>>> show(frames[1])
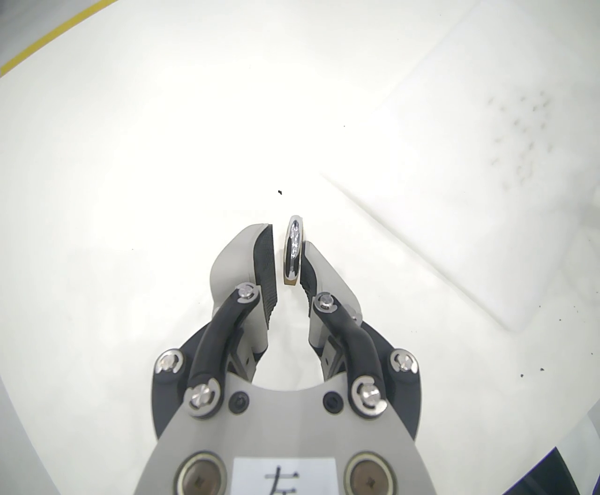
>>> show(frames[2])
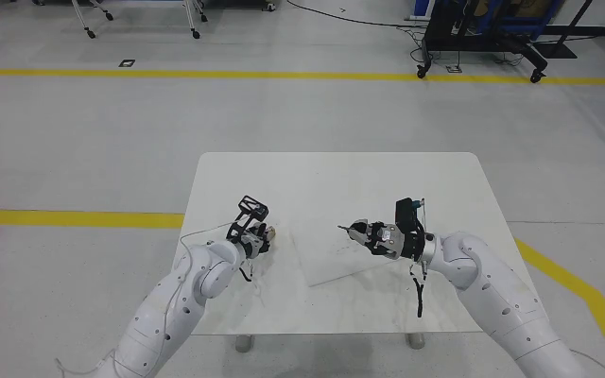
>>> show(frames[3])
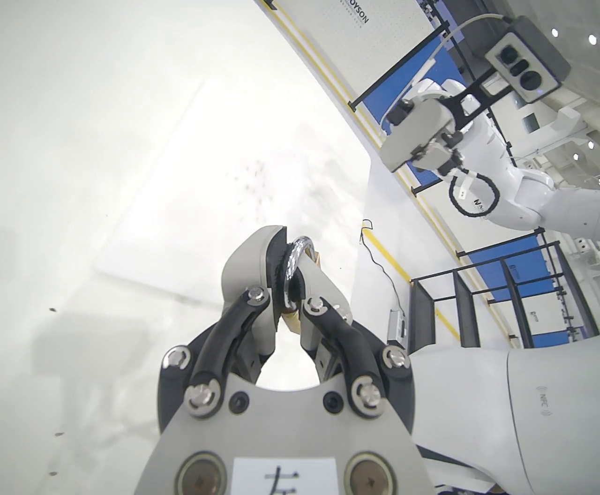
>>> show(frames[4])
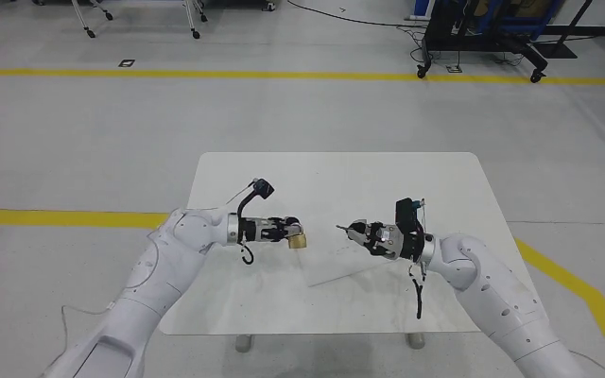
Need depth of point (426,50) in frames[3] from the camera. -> 2213 mm
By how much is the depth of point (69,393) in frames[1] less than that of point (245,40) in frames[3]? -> 246 mm
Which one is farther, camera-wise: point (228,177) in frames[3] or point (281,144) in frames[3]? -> Point (281,144) in frames[3]
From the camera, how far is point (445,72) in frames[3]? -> 2269 mm
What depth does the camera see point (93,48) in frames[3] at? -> 208 mm
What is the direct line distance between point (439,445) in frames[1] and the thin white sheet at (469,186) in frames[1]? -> 206 mm
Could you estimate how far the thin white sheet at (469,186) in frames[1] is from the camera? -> 179 mm
